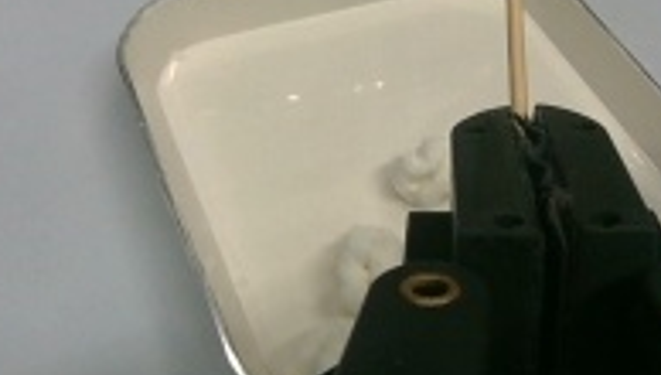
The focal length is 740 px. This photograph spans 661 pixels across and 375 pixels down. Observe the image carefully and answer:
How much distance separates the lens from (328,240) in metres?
0.208

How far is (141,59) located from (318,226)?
0.075 meters

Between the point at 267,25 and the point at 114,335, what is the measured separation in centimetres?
11.3

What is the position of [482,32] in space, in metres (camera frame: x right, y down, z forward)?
(0.055, -0.056, 0.259)

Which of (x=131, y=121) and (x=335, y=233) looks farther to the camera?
(x=131, y=121)

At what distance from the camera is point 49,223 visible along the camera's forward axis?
0.211 m

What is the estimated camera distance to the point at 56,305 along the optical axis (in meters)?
0.197

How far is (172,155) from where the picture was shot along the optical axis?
21.7cm

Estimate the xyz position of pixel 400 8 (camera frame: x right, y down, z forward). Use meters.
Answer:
(0.026, -0.065, 0.264)

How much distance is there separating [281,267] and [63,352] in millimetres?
54

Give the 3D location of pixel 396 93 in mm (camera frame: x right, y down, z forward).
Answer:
(22, -31, 240)

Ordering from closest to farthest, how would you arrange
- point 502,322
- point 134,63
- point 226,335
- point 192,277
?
point 502,322
point 226,335
point 192,277
point 134,63

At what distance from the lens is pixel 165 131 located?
22.2 centimetres

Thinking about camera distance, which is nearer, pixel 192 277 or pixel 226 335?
pixel 226 335

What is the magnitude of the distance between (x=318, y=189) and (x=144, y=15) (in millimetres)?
75

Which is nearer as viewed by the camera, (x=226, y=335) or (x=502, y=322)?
(x=502, y=322)

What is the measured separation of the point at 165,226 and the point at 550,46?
5.68 inches

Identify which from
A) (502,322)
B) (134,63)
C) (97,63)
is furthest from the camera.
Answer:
(97,63)

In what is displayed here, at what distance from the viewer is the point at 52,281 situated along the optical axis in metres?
0.201

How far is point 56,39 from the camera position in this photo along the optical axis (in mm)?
252

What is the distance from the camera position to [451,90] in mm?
243

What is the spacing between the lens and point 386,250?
0.203 metres

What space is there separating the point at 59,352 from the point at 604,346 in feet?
0.494
